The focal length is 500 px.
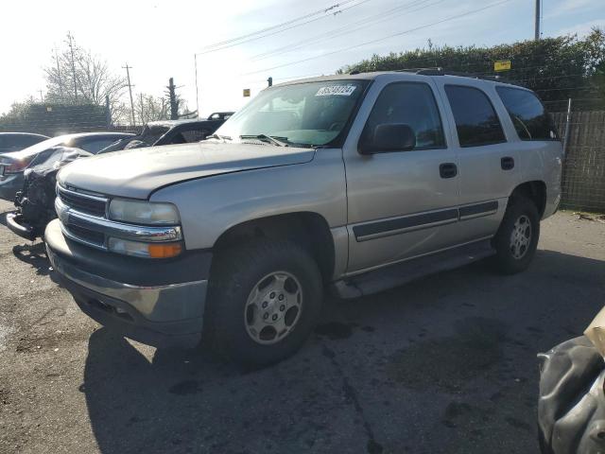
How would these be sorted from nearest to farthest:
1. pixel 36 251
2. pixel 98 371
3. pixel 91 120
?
pixel 98 371 < pixel 36 251 < pixel 91 120

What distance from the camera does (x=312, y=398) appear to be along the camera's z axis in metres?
3.00

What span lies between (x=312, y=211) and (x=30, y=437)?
6.70ft

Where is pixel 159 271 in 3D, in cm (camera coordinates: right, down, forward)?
(-78, 25, 275)

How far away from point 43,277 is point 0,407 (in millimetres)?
2605

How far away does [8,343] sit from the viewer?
3.77 metres

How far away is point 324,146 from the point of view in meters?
3.56

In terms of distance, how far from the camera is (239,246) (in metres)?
3.18

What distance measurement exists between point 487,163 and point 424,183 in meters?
0.97

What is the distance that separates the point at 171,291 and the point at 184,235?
319 millimetres

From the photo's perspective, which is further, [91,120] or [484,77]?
[91,120]

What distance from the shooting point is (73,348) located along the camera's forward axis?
3688mm

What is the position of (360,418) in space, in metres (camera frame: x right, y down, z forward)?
(0.32, 1.06, 2.80)

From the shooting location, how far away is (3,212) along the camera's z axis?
9.42 meters

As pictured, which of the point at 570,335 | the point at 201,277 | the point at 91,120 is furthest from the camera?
the point at 91,120

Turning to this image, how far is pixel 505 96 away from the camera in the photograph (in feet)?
17.1

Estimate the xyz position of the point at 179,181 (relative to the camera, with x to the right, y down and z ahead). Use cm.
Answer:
(-70, -26, 286)

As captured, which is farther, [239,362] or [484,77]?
[484,77]

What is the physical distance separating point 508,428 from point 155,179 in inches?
94.1

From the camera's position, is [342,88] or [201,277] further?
[342,88]

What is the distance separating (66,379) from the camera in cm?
325

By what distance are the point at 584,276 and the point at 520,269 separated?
0.73 m

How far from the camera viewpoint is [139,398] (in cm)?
302
